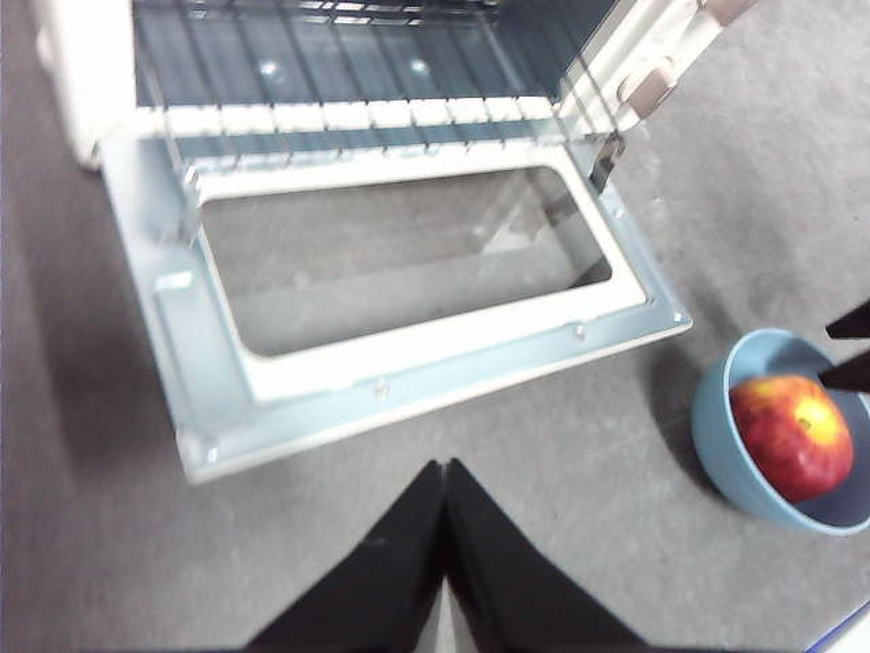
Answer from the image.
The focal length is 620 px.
fingertip plane to the bowl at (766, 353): 26.6 cm.
fingertips → the apple: 30.1 cm.
L/R offset from the gripper to the bowl: Right by 20.7 cm.
